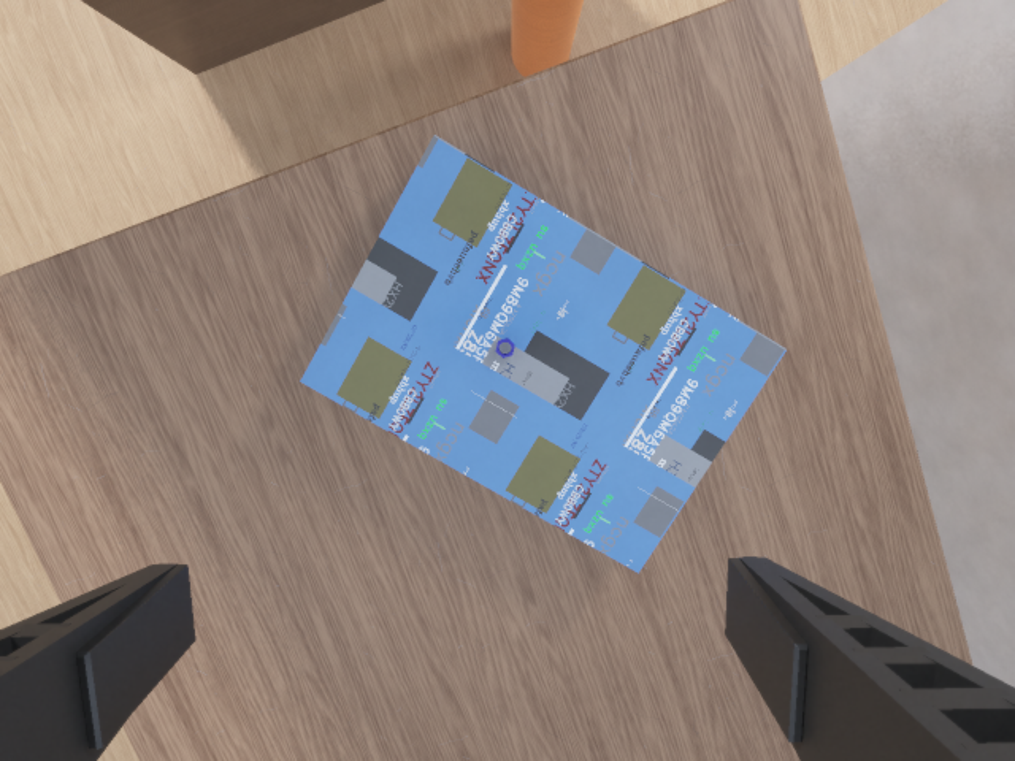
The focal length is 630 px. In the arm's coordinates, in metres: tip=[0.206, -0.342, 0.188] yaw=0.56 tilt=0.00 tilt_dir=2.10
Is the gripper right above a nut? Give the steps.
Nut: pixel (501, 352)
Spot straight below the gripper: (495, 376)
Error right in the image ≈ 0.004 m
Error up in the image ≈ 0.014 m
Image right, in the arm's axes = (cos(yaw), sin(yaw)) = (cos(0.56), sin(0.56)) = (0.847, 0.531)
Image up, in the arm's axes = (-sin(yaw), cos(yaw)) = (-0.531, 0.847)
Move = error right × image right + error up × image up = 0.004 × (0.847, 0.531) + 0.014 × (-0.531, 0.847) = (-0.004, 0.014) m
New position = tip + move = (0.206, -0.342) + (-0.004, 0.014) = (0.202, -0.328) m
Distance to move = √((-0.004)² + 0.014²) = 0.015 m
Lined up (within 0.02 m)? 0.015 < 0.02, so yes
